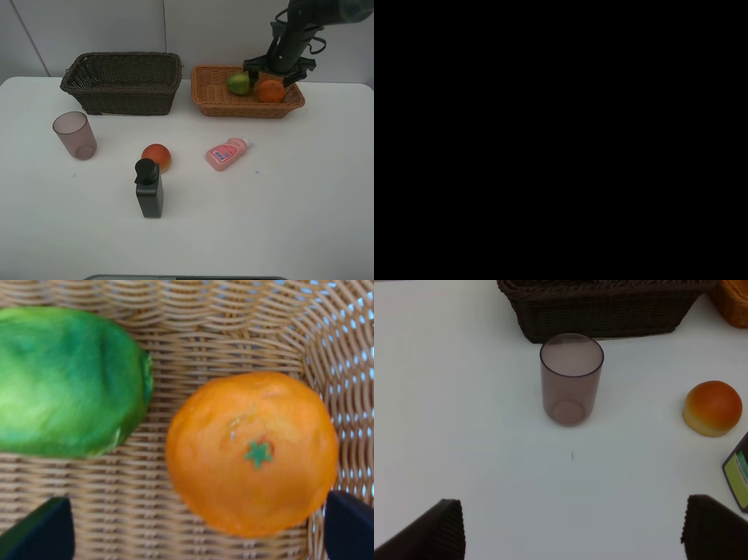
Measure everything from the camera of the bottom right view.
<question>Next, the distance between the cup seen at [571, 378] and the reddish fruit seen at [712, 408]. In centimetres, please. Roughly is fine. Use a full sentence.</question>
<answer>Going straight from the cup seen at [571, 378] to the reddish fruit seen at [712, 408] covers 17 centimeters.</answer>
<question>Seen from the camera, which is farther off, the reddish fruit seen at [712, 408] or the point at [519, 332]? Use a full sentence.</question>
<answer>Of the two, the reddish fruit seen at [712, 408] and the point at [519, 332], the farther is the point at [519, 332].</answer>
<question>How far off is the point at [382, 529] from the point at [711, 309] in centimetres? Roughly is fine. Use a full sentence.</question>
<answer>The vector from the point at [711, 309] to the point at [382, 529] has a length of 57 centimeters.</answer>
